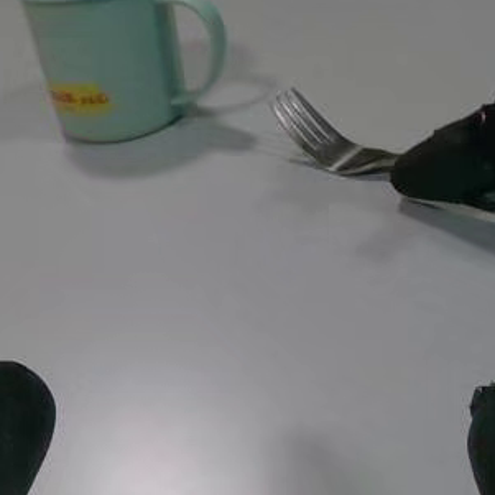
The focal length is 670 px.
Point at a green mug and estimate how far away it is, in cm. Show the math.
Pixel: (111, 40)
Edges: (41, 66), (216, 9)
Size in the image = sqrt((216 - 41)^2 + (66 - 9)^2) = 184 px
Physical size: about 9.3 cm
Depth = focal length * physical size / size in the image = 670 * 9.3 / 184 = 33.9 cm
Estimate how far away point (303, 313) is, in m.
0.24
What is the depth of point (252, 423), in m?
0.21
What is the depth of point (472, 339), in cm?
22.1
